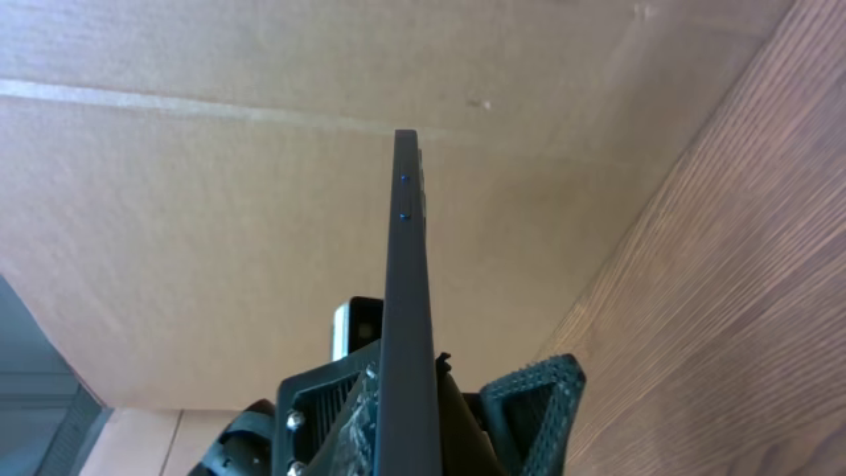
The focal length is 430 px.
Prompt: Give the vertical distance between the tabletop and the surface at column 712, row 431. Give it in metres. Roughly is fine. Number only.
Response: 0.00

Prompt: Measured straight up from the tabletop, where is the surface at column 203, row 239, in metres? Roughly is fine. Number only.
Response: 0.51

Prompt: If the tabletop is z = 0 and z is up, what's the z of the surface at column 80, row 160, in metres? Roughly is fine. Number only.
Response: 0.61

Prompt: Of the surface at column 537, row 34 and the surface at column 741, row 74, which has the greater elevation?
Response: surface at column 537, row 34

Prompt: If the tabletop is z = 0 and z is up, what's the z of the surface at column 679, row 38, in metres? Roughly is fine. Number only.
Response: 0.07

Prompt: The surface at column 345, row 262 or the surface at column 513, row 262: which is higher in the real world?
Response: surface at column 345, row 262

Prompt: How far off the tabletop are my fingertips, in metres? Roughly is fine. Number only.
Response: 0.33

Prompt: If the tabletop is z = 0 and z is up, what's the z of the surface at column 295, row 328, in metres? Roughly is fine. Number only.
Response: 0.41

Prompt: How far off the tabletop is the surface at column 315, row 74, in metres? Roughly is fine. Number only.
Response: 0.38

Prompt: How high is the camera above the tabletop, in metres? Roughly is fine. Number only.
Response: 0.35

